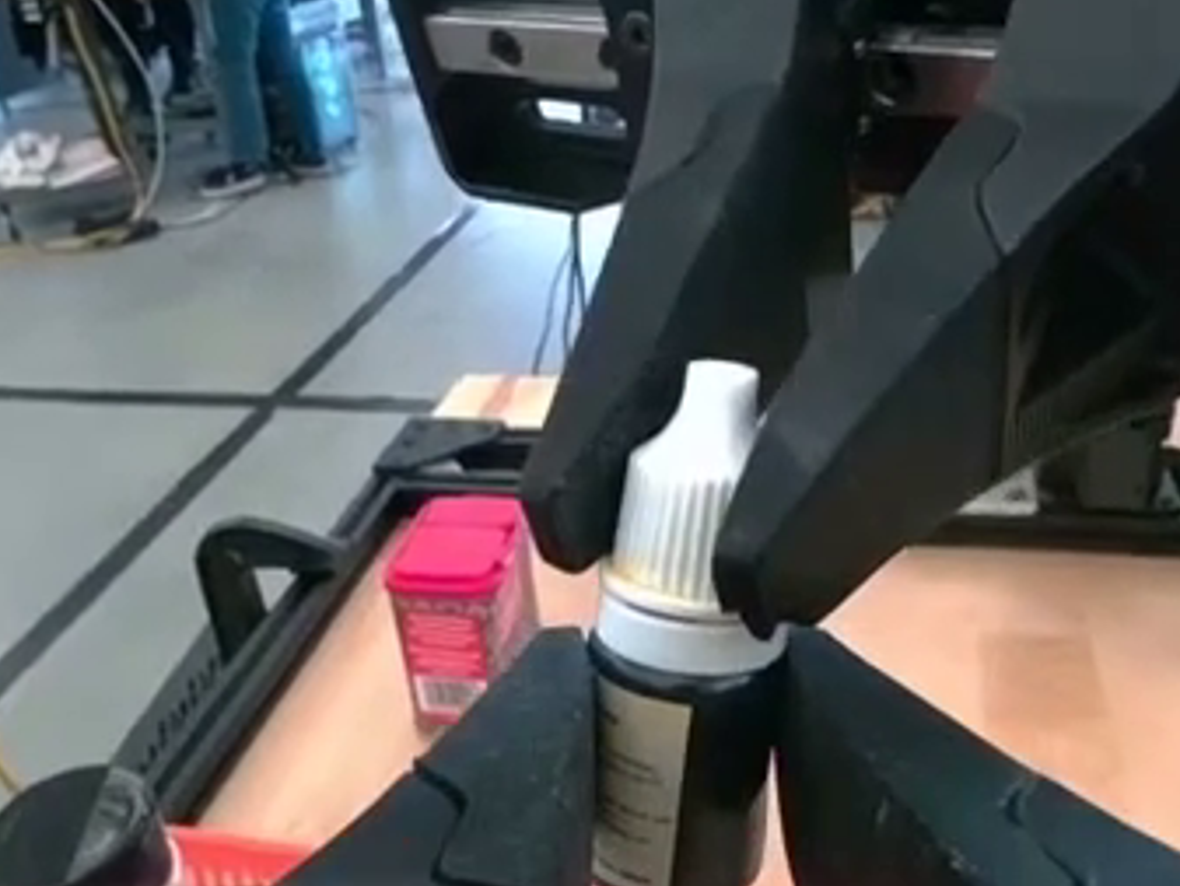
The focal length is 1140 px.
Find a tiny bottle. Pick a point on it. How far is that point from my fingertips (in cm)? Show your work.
Where the fingertips would meet: pixel (685, 669), depth ≈ 11.0 cm
Tiny bottle: pixel (684, 667), depth ≈ 9.5 cm
Ahead = object depth − fingertip depth = 9.5 − 11.0 = -1.5 cm
Right of the fingertips ≈ -0.1 cm
Down from the fingertips ≈ -0.3 cm
Total distance = √(ahead² + right² + down²) = √((-1.5)² + (-0.1)² + (-0.3)²) = 1.5 cm
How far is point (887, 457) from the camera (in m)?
0.097
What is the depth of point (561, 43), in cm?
16.4
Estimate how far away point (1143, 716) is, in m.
0.444
